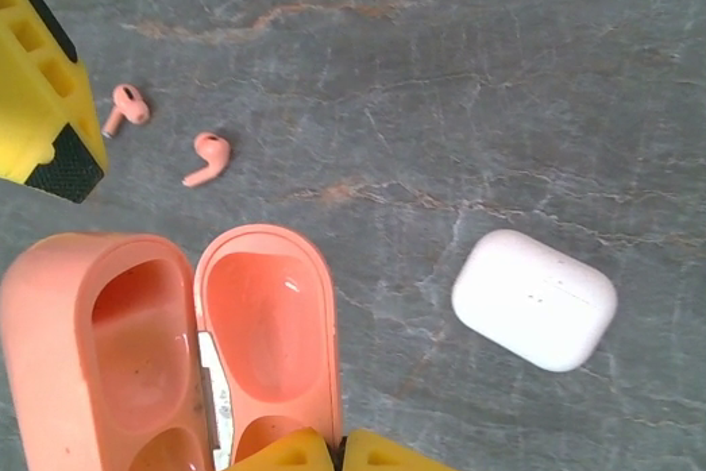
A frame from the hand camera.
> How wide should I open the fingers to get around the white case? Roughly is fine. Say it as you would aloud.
six centimetres
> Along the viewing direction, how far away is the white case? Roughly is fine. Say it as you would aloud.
twenty-one centimetres
